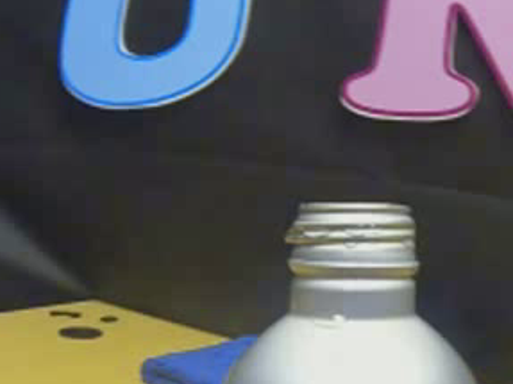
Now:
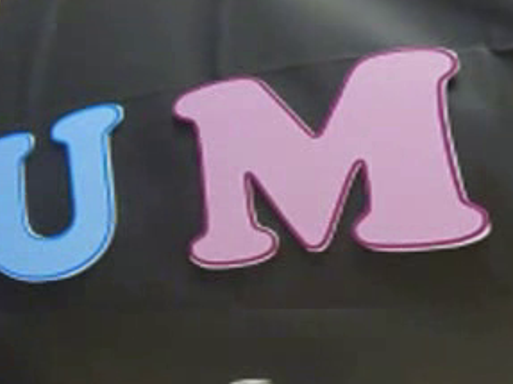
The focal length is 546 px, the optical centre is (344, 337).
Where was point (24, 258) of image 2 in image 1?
[106, 79]
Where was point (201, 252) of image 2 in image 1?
[358, 94]
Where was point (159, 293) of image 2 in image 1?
[282, 144]
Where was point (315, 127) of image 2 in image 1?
out of view
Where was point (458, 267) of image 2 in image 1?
out of view
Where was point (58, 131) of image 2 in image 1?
out of view
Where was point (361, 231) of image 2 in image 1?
out of view
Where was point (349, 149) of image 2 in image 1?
out of view
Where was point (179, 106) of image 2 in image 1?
out of view
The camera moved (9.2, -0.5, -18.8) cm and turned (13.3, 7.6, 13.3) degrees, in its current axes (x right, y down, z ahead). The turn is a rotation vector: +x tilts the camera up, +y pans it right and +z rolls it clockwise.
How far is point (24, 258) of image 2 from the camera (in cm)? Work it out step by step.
In image 1: (106, 79)
Lens distortion: too large to triangulate
Depth by eye ≈ 72.1 cm
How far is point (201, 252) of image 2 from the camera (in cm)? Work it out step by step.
In image 1: (358, 94)
Lens distortion: too large to triangulate
Depth by eye ≈ 67.0 cm
